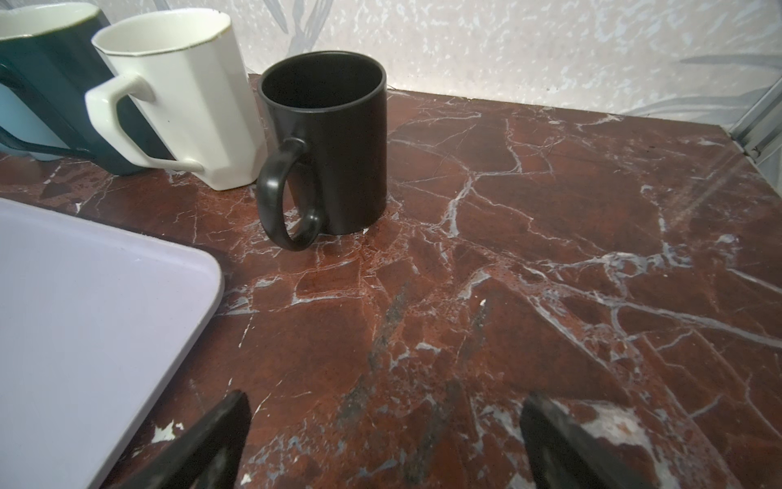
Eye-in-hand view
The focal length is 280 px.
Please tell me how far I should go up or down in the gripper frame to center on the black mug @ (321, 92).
up by 9.1 centimetres
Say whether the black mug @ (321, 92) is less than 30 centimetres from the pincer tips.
yes
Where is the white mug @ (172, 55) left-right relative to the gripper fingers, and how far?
left by 12.4 centimetres
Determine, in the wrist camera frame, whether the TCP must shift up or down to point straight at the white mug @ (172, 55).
up
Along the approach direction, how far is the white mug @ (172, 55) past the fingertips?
approximately 13.8 centimetres
